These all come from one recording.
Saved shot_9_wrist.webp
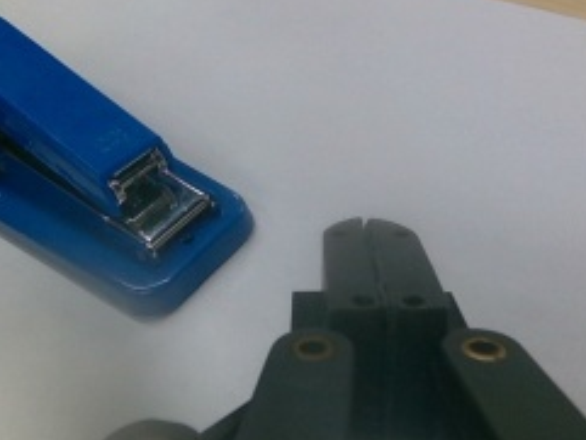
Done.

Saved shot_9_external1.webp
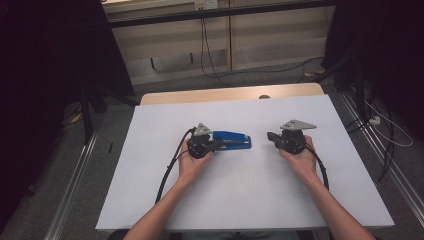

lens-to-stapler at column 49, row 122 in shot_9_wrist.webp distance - 152 mm
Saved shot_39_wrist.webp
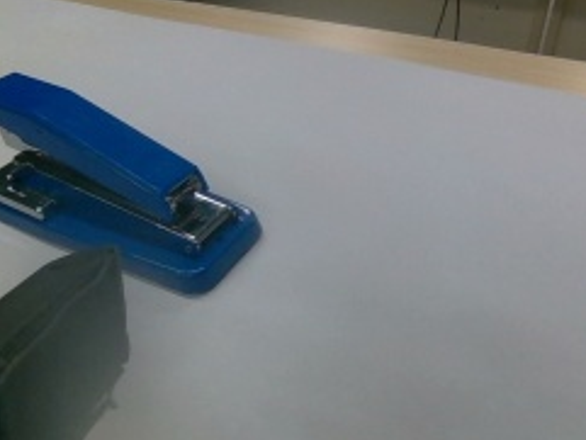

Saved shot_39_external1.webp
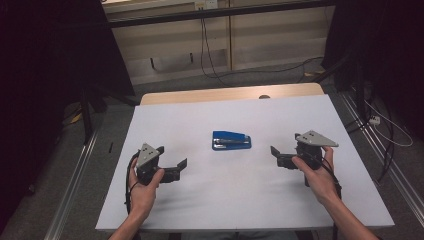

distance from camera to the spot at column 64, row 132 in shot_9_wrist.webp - 151 mm
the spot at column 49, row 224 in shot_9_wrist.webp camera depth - 171 mm
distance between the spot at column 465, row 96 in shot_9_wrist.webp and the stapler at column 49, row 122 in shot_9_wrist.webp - 156 mm
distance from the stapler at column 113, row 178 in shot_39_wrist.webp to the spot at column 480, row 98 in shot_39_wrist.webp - 222 mm
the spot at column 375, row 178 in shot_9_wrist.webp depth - 187 mm
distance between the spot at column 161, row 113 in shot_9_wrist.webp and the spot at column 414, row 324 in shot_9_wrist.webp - 180 mm
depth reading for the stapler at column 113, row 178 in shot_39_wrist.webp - 216 mm
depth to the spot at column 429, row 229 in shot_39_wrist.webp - 233 mm
